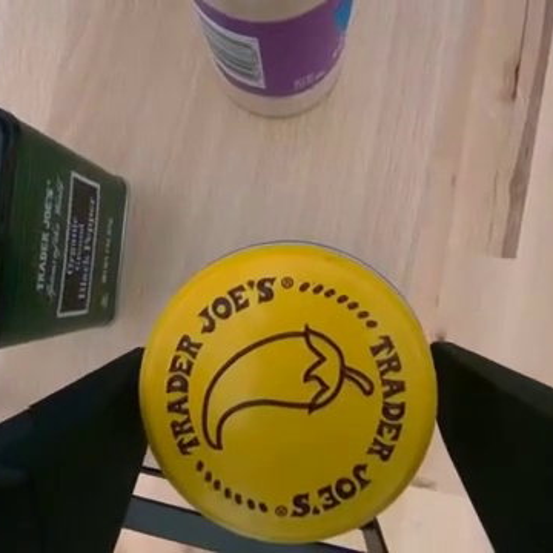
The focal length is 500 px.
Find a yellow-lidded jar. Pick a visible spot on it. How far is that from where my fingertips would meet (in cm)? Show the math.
Where the fingertips would meet: at (300, 368), depth ≈ 11.0 cm
Yellow-lidded jar: at (284, 390), depth ≈ 7.5 cm
Forward = object depth - fingertip depth = 7.5 - 11.0 = -3.5 cm
Right of the fingertips ≈ -0.6 cm
Down from the fingertips ≈ -0.2 cm
Straight-line distance = sqrt(forward^2 + right^2 + down^2) = sqrt((-3.5)^2 + (-0.6)^2 + (-0.2)^2) = 3.6 cm
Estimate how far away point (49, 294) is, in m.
0.137
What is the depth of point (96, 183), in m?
0.161
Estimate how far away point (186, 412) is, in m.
0.078
